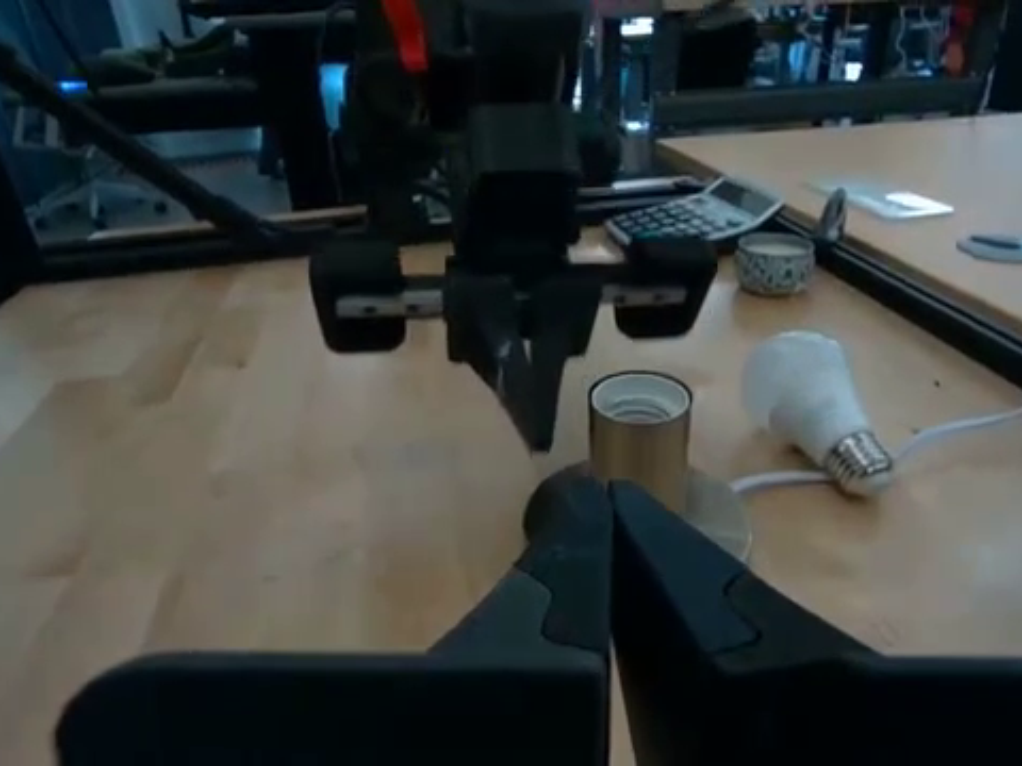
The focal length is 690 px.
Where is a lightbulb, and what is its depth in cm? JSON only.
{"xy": [801, 403], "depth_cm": 34.3}
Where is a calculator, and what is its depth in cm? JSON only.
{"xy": [731, 209], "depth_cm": 66.5}
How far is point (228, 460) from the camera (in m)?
0.387
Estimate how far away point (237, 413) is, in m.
0.434
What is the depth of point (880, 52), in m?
2.551
